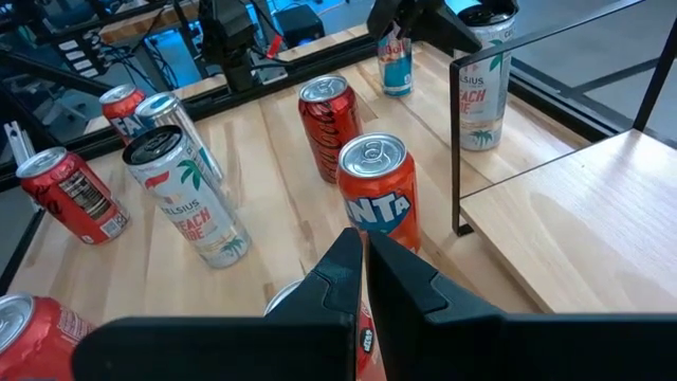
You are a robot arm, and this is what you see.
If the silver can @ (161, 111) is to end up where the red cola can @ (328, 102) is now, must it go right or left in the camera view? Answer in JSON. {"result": "right"}
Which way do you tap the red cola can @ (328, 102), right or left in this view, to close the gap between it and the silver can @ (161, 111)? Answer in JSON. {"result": "left"}
